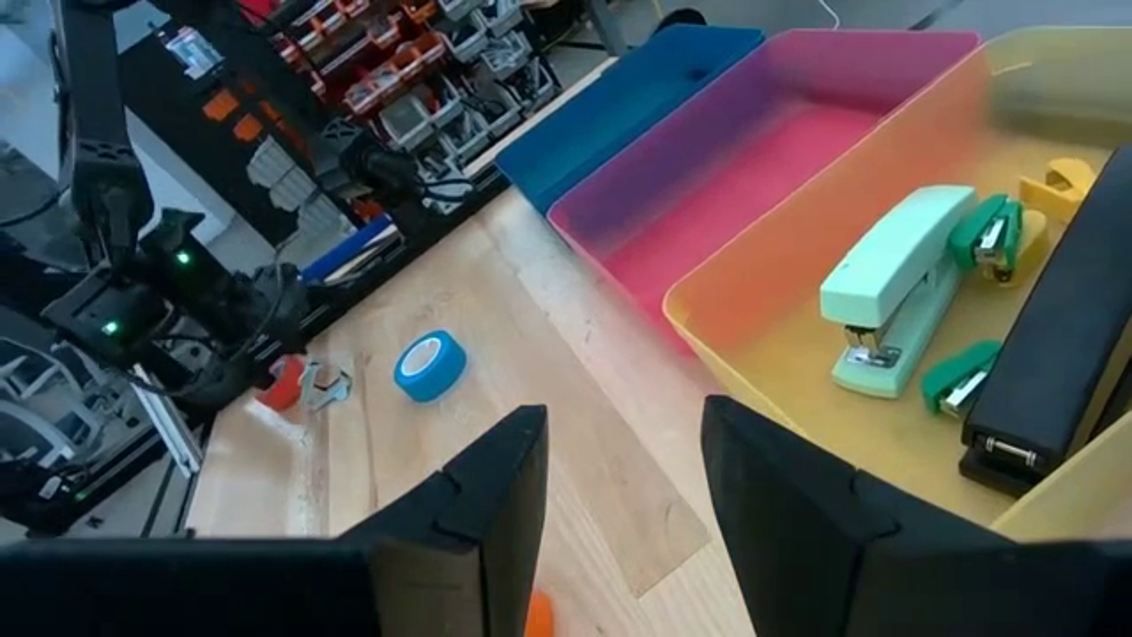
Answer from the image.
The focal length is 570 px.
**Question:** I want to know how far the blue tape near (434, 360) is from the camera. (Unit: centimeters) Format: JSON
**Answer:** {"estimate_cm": 49}

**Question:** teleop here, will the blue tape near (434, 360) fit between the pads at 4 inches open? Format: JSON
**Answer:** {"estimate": true}

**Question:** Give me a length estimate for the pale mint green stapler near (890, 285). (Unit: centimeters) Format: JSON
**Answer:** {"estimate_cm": 12}

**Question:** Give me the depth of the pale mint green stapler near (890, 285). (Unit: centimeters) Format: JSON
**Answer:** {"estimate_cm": 25}

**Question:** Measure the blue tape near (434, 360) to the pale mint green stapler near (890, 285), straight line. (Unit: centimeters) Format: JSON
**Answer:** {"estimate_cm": 35}

